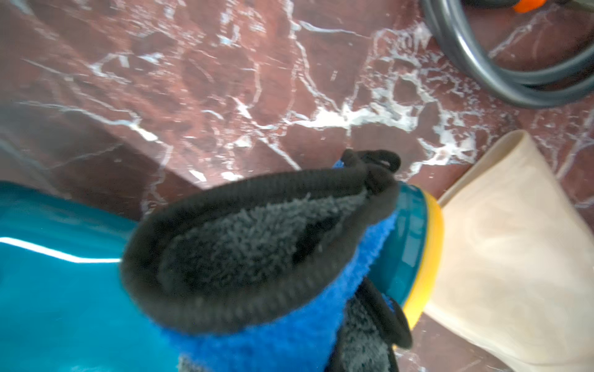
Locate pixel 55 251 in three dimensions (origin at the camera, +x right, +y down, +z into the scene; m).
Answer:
(-0.149, 0.040, 0.131)

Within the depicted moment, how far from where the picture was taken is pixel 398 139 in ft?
0.636

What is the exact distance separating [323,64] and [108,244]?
0.653 ft

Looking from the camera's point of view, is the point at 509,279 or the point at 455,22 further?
the point at 509,279

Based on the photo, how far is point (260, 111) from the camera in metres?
0.181

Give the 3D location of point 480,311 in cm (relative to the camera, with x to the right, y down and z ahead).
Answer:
(19.1, 12.0, 21.0)

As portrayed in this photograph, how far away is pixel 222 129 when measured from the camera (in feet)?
0.595

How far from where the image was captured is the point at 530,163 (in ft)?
0.602

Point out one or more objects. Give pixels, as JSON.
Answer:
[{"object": "cable", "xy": [514, 80]}, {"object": "cloth", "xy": [257, 257]}]

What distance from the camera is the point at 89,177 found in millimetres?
182

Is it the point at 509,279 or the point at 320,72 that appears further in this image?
the point at 509,279

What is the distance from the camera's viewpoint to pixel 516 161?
0.182m

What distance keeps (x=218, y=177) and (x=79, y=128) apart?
0.386ft

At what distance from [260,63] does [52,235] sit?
0.591ft

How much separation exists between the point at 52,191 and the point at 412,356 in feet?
1.328

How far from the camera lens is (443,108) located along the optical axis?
19.1 centimetres

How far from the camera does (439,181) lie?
205mm
